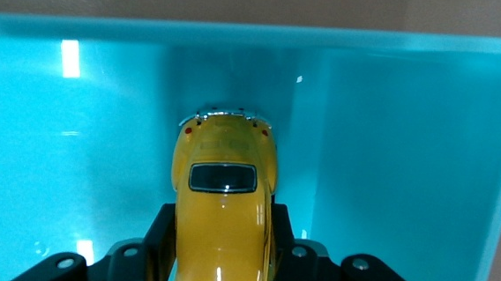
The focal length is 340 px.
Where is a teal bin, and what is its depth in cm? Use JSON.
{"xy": [398, 129], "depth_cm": 13.7}
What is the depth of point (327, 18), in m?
0.180
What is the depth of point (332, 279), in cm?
10.9
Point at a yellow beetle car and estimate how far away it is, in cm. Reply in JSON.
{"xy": [226, 163], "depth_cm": 12.8}
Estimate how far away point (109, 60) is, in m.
0.160
